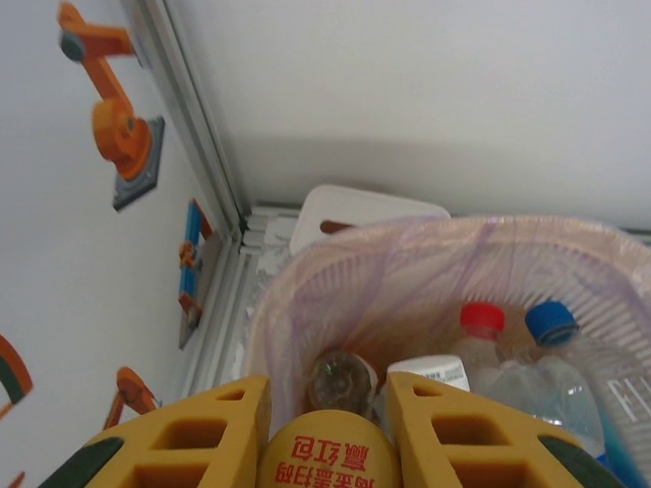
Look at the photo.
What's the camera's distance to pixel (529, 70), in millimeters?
I'd say 434 mm.
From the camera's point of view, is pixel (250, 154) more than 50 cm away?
Yes
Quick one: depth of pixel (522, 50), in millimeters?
Around 417 mm.
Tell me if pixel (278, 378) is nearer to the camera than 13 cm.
No
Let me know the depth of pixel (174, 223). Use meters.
I'd estimate 0.49 m.
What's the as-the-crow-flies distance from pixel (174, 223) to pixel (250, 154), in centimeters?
Straight line: 18 cm.
